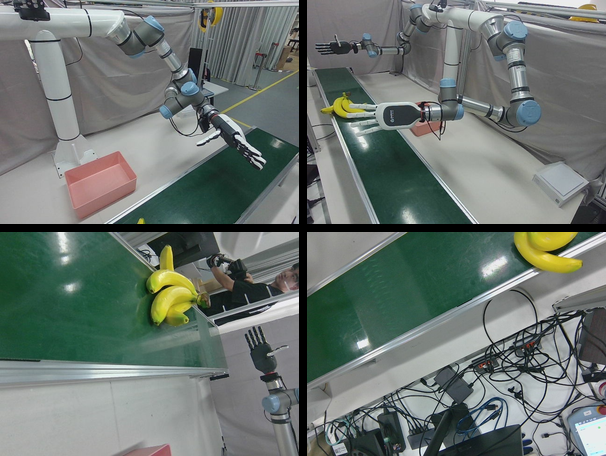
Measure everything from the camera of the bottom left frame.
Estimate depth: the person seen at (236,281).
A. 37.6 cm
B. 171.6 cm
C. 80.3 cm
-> B
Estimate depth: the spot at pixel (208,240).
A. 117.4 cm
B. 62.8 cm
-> A
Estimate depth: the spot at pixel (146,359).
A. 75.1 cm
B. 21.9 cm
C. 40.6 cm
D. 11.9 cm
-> C
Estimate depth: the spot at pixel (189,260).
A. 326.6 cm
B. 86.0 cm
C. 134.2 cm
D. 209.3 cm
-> C
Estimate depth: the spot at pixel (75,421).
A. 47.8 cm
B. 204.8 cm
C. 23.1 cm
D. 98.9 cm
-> A
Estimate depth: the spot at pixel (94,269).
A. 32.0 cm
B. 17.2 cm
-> A
